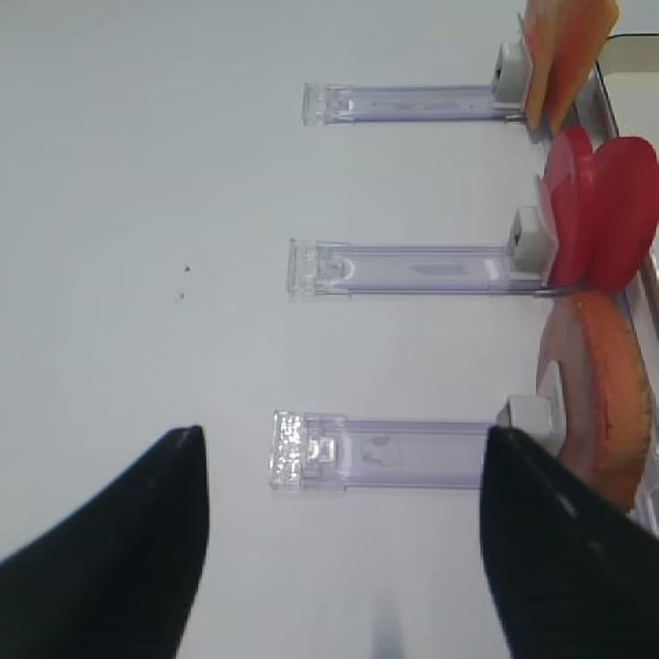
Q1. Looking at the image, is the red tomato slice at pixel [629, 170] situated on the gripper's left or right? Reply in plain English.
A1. To line up with the red tomato slice at pixel [629, 170], the gripper must shift right.

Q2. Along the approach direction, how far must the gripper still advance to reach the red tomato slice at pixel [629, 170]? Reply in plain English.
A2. Ignoring sideways offset, the red tomato slice at pixel [629, 170] is ahead of the fingertips along the approach axis by 224 millimeters.

